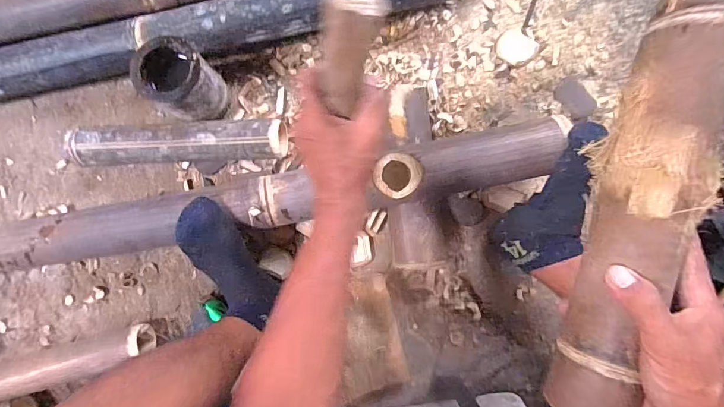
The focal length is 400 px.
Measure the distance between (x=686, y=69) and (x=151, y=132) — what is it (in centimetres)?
63.2

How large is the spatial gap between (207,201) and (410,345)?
0.39m

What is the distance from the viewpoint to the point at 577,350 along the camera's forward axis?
1.120 ft

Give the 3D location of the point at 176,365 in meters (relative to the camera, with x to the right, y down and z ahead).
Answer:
(-0.182, 0.158, 0.383)

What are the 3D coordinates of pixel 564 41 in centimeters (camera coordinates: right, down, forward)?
(31.9, -25.9, 64.7)

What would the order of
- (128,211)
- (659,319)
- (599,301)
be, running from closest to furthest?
(659,319) < (599,301) < (128,211)

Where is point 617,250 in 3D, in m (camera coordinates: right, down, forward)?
(0.198, 0.036, 0.330)

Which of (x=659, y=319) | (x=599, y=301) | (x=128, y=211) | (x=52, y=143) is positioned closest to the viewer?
(x=659, y=319)

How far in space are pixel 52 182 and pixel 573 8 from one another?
36.13 inches

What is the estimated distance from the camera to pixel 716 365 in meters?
0.30

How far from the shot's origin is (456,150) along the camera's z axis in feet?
1.78

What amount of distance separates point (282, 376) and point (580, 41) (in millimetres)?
656

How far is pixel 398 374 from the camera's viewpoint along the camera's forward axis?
60.3 centimetres

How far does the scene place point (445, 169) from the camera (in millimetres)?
552

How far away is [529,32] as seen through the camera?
64.9 centimetres

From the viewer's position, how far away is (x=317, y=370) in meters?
0.33

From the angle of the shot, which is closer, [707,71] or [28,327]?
[707,71]

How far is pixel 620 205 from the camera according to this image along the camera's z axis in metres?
0.33

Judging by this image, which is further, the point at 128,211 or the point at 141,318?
the point at 141,318

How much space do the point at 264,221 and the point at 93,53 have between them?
0.38 metres

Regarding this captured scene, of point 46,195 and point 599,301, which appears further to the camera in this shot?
point 46,195

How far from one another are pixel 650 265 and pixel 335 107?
0.913 ft

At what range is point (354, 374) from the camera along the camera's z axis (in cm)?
60.1
